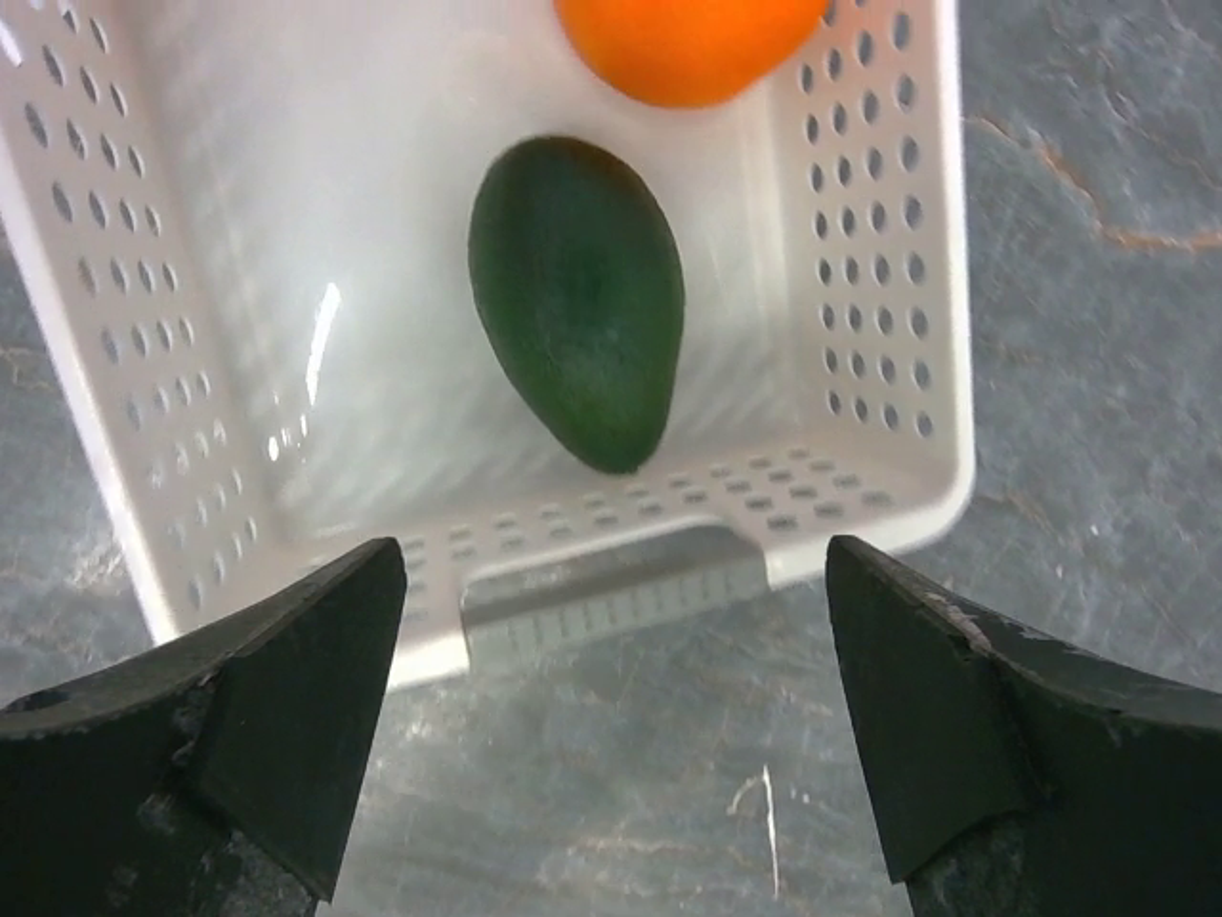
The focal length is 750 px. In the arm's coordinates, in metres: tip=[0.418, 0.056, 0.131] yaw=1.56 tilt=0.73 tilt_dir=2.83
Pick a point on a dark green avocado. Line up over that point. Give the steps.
Dark green avocado: pixel (577, 295)
Going straight down, the gripper lands at: (528, 454)
Error right in the picture ≈ 0.004 m
Error up in the picture ≈ 0.052 m
Picture right, in the arm's axes = (cos(yaw), sin(yaw)) = (cos(1.56), sin(1.56)) = (0.011, 1.000)
Picture up, in the arm's axes = (-sin(yaw), cos(yaw)) = (-1.000, 0.011)
Move = error right × picture right + error up × picture up = 0.004 × (0.011, 1.000) + 0.052 × (-1.000, 0.011) = (-0.052, 0.005) m
Goal = tip + move = (0.418, 0.056) + (-0.052, 0.005) = (0.366, 0.061) m
Distance to move = √((-0.052)² + 0.005²) = 0.052 m
Lined up to begin with (within 0.02 m)? 0.052 ≥ 0.02, so no
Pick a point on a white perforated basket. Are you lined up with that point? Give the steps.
White perforated basket: pixel (871, 287)
Going straight down, the gripper lands at: (528, 454)
Error right in the picture ≈ 0.097 m
Error up in the picture ≈ 0.055 m
Picture right, in the arm's axes = (cos(yaw), sin(yaw)) = (cos(1.56), sin(1.56)) = (0.011, 1.000)
Picture up, in the arm's axes = (-sin(yaw), cos(yaw)) = (-1.000, 0.011)
Move = error right × picture right + error up × picture up = 0.097 × (0.011, 1.000) + 0.055 × (-1.000, 0.011) = (-0.054, 0.098) m
Goal = tip + move = (0.418, 0.056) + (-0.054, 0.098) = (0.364, 0.154) m
Distance to move = √((-0.054)² + 0.098²) = 0.112 m
Lined up (within 0.02 m)? 0.112 ≥ 0.02, so no
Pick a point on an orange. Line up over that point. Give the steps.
Orange: pixel (688, 37)
Going straight down, the gripper lands at: (528, 454)
Error right in the picture ≈ 0.032 m
Error up in the picture ≈ 0.113 m
Picture right, in the arm's axes = (cos(yaw), sin(yaw)) = (cos(1.56), sin(1.56)) = (0.011, 1.000)
Picture up, in the arm's axes = (-sin(yaw), cos(yaw)) = (-1.000, 0.011)
Move = error right × picture right + error up × picture up = 0.032 × (0.011, 1.000) + 0.113 × (-1.000, 0.011) = (-0.113, 0.033) m
Goal = tip + move = (0.418, 0.056) + (-0.113, 0.033) = (0.305, 0.089) m
Distance to move = √((-0.113)² + 0.033²) = 0.118 m
Lined up to begin with (within 0.02 m)? 0.118 ≥ 0.02, so no
